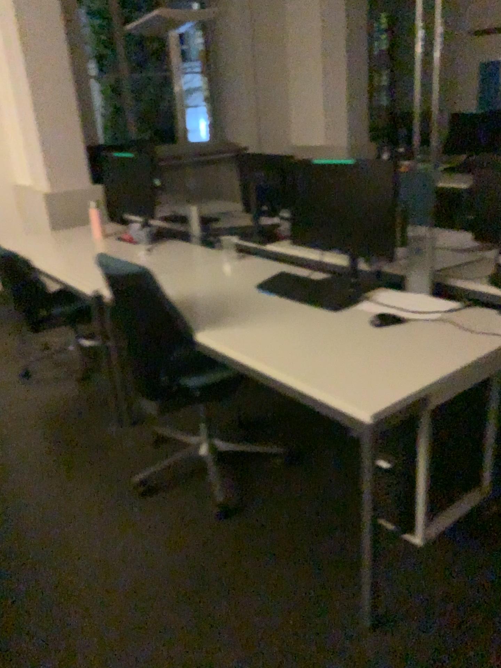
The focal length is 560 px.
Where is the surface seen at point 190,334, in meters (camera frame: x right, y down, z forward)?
(-0.21, 0.03, 1.98)

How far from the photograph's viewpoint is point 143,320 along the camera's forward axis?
195 cm

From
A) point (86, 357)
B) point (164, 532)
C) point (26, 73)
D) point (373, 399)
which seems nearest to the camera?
point (373, 399)

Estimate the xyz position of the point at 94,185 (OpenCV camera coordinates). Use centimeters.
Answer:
(-119, -109, 432)

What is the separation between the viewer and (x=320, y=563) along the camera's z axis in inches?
74.4

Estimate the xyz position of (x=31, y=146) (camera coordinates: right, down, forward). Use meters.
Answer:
(-1.61, -1.33, 4.15)

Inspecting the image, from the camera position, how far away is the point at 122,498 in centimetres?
229

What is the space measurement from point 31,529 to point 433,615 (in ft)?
4.82

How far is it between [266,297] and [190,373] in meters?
0.43

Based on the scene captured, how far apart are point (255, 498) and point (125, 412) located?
0.94 metres

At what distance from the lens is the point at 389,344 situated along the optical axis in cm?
176

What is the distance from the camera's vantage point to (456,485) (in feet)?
6.08

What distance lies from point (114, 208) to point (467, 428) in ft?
8.75

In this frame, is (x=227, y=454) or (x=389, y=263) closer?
(x=389, y=263)

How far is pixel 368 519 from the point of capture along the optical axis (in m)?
1.74

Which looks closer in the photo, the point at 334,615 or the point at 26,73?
the point at 334,615

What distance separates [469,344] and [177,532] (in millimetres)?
1229

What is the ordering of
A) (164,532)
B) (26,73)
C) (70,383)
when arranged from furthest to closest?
(26,73)
(70,383)
(164,532)

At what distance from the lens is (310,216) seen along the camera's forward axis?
2.31 metres

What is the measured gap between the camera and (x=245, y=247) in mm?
3031

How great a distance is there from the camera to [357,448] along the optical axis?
7.15 ft

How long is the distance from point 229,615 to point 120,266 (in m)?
1.17

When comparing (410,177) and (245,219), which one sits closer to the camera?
(410,177)
